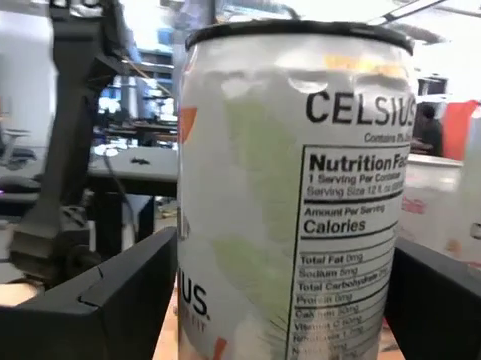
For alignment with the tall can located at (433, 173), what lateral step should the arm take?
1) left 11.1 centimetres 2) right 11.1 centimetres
2
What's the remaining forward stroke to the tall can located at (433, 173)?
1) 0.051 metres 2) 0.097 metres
2
